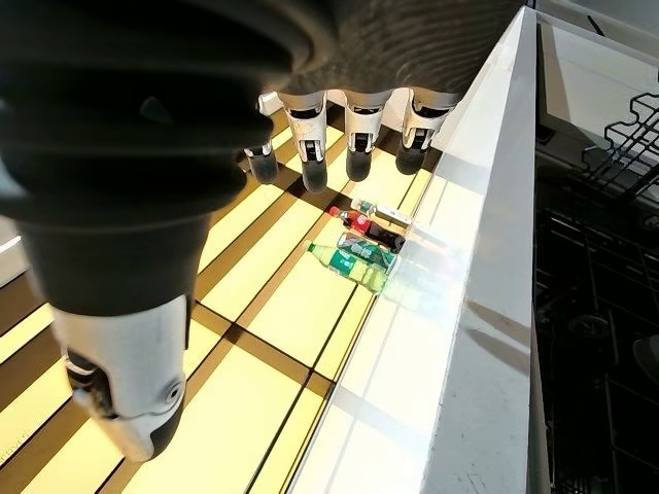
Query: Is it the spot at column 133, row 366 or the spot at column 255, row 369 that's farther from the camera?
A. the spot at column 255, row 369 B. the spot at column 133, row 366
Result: A
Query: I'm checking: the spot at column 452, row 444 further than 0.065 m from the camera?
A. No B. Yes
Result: B
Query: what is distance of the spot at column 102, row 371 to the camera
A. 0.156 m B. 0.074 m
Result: B
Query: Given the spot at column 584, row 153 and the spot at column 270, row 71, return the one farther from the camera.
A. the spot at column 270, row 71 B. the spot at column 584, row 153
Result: B
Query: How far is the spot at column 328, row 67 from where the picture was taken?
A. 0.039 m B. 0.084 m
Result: B
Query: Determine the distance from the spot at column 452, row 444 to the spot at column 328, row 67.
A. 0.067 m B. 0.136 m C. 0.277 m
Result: B
